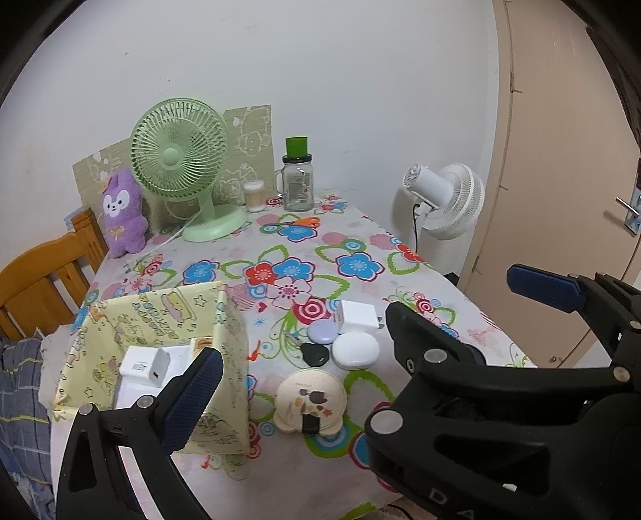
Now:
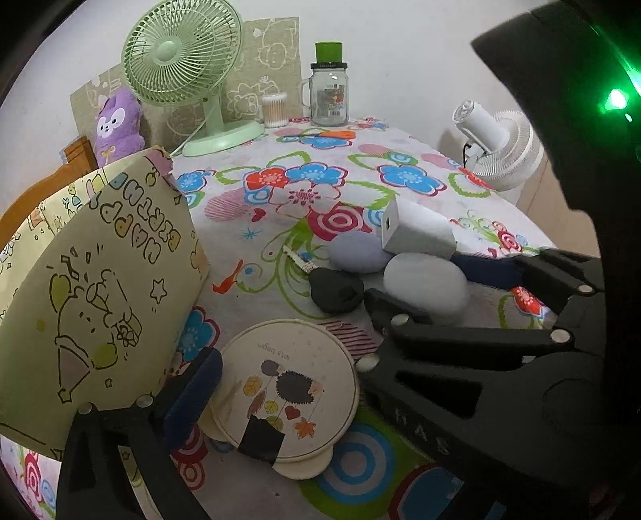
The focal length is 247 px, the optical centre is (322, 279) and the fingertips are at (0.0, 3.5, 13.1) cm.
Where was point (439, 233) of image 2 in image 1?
[366, 319]
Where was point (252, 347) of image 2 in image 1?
[292, 385]
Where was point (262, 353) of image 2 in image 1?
[297, 386]
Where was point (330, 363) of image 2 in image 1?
[330, 384]
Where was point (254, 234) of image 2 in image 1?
[262, 321]
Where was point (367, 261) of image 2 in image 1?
[329, 337]
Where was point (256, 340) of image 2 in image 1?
[292, 381]
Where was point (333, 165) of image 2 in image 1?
[305, 260]
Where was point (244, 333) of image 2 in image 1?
[286, 379]
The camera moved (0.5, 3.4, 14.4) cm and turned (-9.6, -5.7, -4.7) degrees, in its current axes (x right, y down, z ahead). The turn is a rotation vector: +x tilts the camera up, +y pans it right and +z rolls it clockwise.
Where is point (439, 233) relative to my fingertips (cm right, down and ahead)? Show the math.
Match in image 1: (366, 319)
Lens distortion: too large to triangulate
Depth by eye ≈ 14.5 cm
Right of the camera ≈ 7.5 cm
Down from the camera ≈ -3.0 cm
From the fingertips = (right, down, depth) - fingertips = (7.5, -3.0, 14.5) - (0.0, 3.5, 13.1) = (7.5, -6.5, 1.4) cm
Is that point where the fingertips would close? no
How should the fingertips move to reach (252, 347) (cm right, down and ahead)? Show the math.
Match in image 1: (292, 385)
Lens distortion: too large to triangulate
Depth by eye ≈ 11.8 cm
Right of the camera ≈ -3.6 cm
Down from the camera ≈ 3.5 cm
From the fingertips = (right, down, depth) - fingertips = (-3.6, 3.5, 11.8) - (0.0, 3.5, 13.1) = (-3.6, 0.0, -1.3) cm
Is that point where the fingertips would close? maybe
